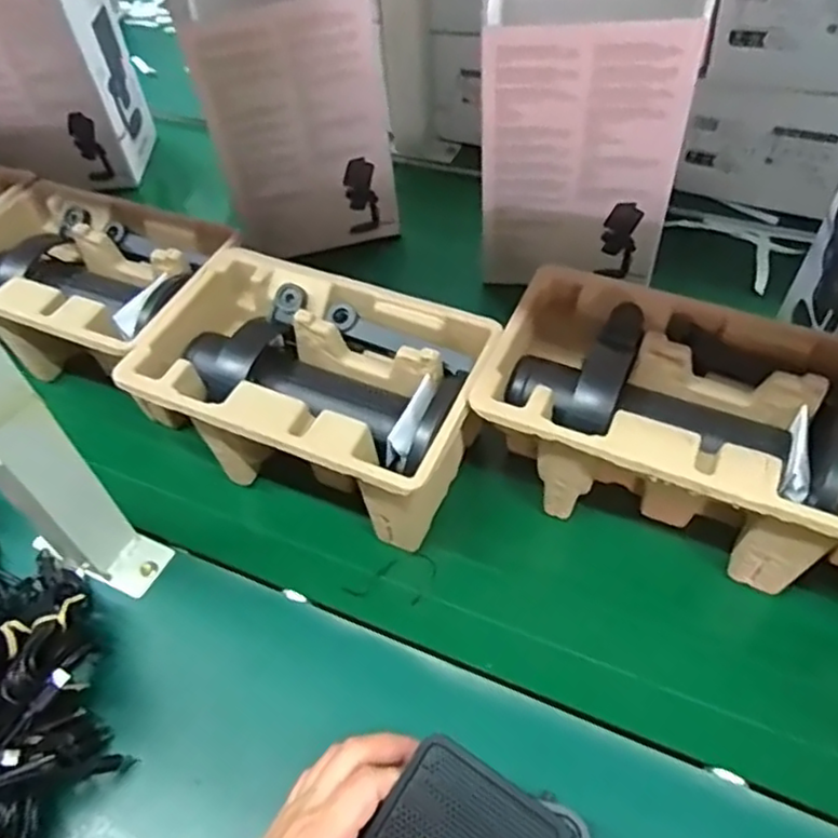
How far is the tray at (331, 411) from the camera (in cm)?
50.9
